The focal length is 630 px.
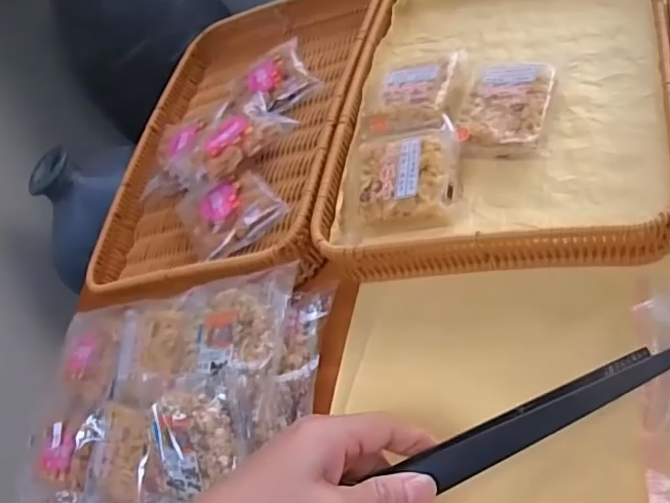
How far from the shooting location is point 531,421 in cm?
28.9

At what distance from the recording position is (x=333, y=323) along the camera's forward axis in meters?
0.443

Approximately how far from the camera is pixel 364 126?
500mm

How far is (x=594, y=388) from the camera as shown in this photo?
0.292m

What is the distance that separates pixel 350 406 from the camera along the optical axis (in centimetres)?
39.3

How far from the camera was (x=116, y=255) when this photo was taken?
60.3 cm

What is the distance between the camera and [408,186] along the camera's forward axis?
16.78 inches

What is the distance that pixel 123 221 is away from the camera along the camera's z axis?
61.1 cm

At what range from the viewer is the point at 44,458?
46.5 centimetres
